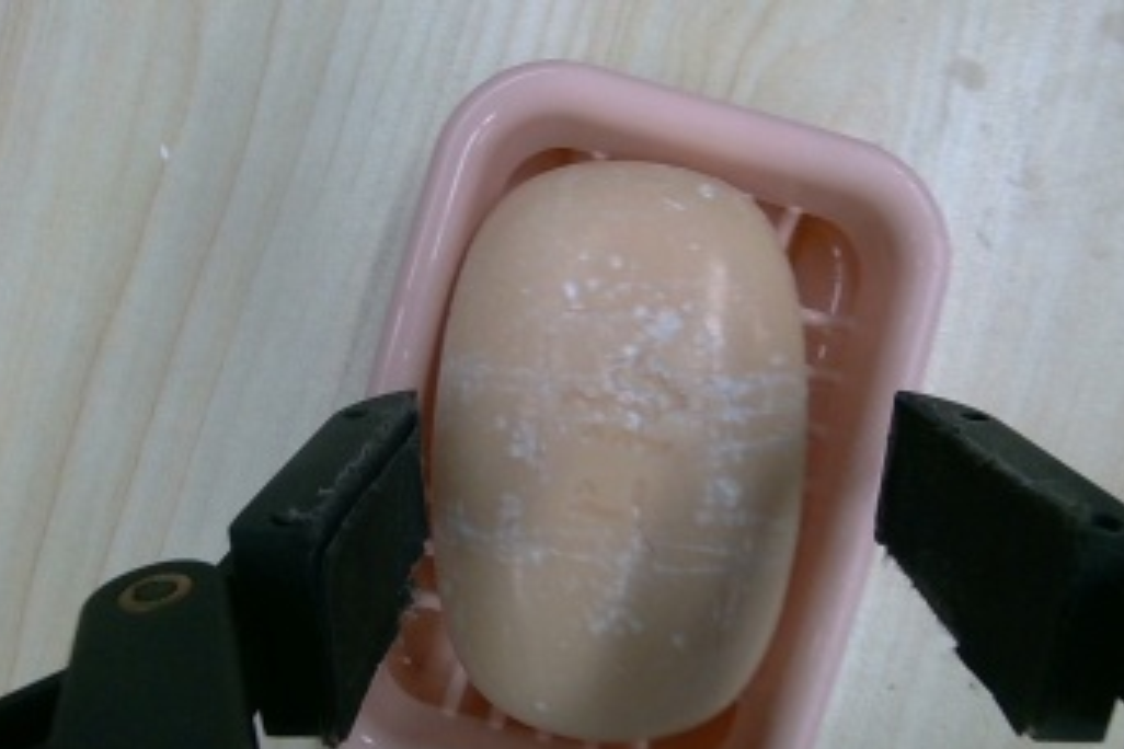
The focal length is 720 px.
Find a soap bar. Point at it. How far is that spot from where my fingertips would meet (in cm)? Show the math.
Where the fingertips would meet: at (652, 442), depth ≈ 11.4 cm
Soap bar: at (619, 415), depth ≈ 8.4 cm
Forward = object depth - fingertip depth = 8.4 - 11.4 = -3.0 cm
Right of the fingertips ≈ -0.6 cm
Down from the fingertips ≈ -0.5 cm
Distance = √(forward² + right² + down²) = √((-3.0)² + (-0.6)² + (-0.5)²) = 3.1 cm
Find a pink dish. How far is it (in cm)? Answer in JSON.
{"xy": [560, 113], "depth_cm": 11.9}
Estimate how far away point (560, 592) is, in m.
0.087
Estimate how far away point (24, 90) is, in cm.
14.3
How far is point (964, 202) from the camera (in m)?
0.142
